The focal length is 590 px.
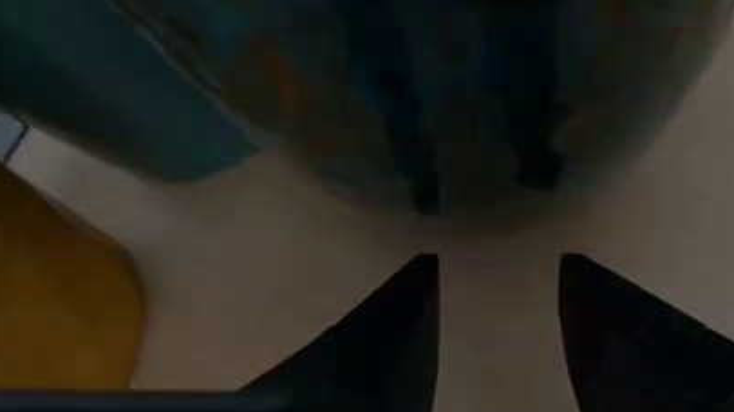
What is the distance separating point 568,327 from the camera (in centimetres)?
9.7

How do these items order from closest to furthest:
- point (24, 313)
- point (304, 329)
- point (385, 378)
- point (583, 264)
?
1. point (385, 378)
2. point (583, 264)
3. point (24, 313)
4. point (304, 329)

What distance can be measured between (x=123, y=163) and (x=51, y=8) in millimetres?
61

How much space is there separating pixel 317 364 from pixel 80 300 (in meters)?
0.097

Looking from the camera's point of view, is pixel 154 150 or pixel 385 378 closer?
pixel 385 378

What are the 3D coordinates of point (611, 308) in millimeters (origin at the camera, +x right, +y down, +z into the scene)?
(34, 14, 78)

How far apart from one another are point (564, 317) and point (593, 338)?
0.051ft

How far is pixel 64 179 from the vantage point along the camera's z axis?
198 millimetres

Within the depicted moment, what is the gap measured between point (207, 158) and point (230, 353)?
54mm

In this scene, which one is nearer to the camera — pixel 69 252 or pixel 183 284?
pixel 69 252

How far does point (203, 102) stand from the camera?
154mm

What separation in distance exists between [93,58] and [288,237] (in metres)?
0.063

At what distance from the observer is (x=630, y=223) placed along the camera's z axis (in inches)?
5.31

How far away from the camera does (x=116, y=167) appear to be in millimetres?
175

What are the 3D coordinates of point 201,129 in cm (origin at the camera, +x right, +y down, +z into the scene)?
(-4.3, -2.0, 16.1)

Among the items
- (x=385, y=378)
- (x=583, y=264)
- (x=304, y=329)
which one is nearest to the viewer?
(x=385, y=378)

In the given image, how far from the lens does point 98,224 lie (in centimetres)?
18.6

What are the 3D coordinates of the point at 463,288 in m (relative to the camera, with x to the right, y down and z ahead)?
(0.024, 0.020, 0.142)

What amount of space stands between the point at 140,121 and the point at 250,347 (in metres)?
0.062

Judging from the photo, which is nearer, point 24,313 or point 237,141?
point 24,313

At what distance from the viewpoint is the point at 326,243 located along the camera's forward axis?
16.0 centimetres

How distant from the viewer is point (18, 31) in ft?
0.381

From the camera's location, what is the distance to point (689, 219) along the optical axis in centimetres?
13.1
